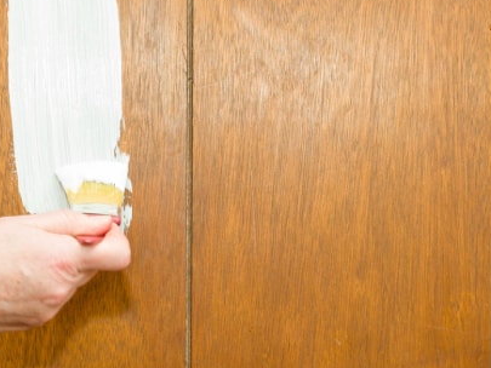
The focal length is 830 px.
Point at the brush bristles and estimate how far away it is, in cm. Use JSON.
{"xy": [96, 197], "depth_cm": 63.6}
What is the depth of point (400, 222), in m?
0.68
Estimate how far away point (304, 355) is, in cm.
67.2
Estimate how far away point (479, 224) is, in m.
0.68
